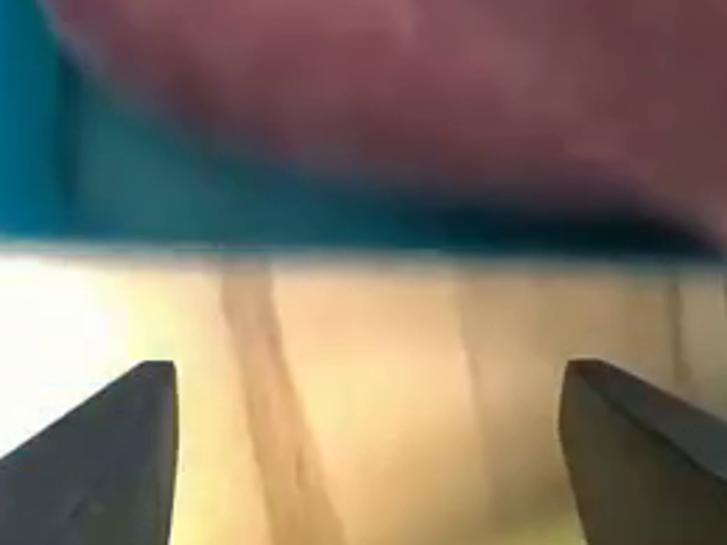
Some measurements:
Checking: how far is the spot at pixel (275, 415) from my camera right now?
a: 22.5 cm
b: 11.7 cm

a: 22.5 cm

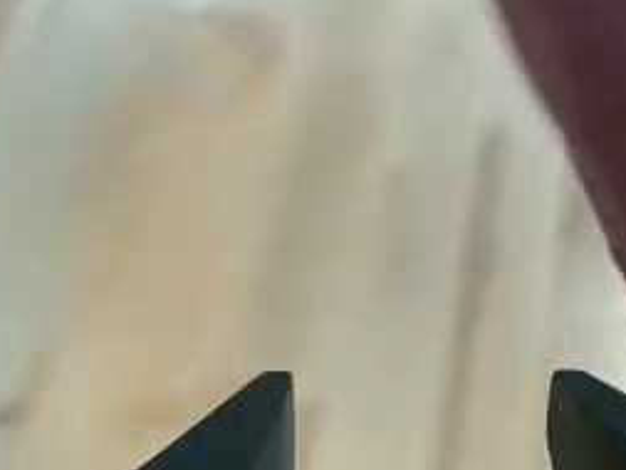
Checking: how far is the spot at pixel (268, 441) from my camera right now?
a: 5.5 cm
b: 8.4 cm
c: 12.8 cm
d: 3.6 cm

b: 8.4 cm

